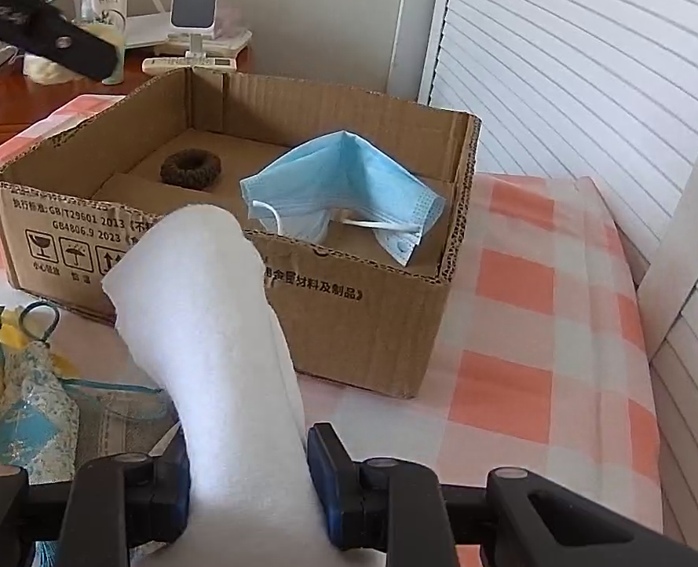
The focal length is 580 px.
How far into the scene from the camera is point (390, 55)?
107.8cm

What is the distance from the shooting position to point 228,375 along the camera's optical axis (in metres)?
0.125

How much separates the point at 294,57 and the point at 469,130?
0.726 meters

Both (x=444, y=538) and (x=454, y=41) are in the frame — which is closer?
(x=444, y=538)

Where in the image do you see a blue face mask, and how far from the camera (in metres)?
(345, 192), 0.380 metres

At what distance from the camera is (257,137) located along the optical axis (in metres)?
0.496

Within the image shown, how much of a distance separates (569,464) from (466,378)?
7.6 cm

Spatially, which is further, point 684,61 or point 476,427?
point 684,61

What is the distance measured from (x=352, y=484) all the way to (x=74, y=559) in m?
0.051

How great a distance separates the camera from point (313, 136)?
1.595 feet

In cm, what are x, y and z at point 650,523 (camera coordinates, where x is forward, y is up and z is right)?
(25.4, -11.9, 15.9)

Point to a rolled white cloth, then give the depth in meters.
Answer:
[216, 325], 0.134 meters

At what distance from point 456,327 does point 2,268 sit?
11.57 inches

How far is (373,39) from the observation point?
1.055 m

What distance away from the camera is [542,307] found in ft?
1.246

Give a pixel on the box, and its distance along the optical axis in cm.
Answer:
[357, 301], 26.2 cm

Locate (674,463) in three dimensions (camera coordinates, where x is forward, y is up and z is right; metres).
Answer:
(0.377, -0.130, 0.250)

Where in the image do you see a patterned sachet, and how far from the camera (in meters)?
[35, 413], 0.217 meters

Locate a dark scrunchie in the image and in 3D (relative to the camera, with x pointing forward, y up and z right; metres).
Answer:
[190,168], at (0.428, 0.088, -0.119)

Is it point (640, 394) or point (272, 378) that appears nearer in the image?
point (272, 378)

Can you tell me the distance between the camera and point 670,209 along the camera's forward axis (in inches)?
17.52

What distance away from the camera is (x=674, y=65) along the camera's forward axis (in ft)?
1.389

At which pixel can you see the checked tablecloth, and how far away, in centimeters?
[538, 341], 35.1 centimeters
